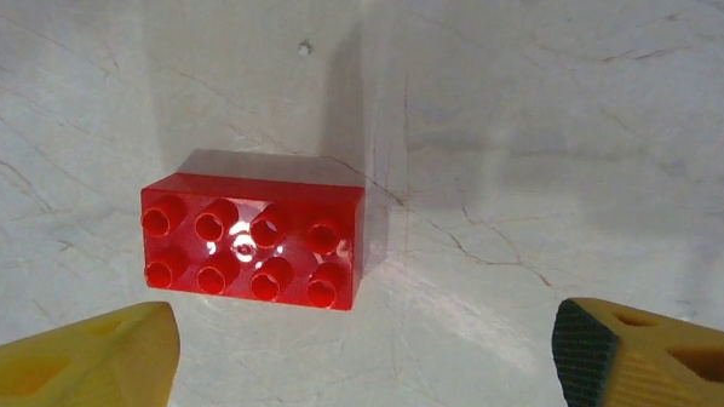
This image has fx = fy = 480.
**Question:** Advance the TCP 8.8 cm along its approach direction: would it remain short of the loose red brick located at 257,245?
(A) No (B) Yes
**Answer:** A

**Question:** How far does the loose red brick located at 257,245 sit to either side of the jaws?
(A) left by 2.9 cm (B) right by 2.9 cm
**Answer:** A

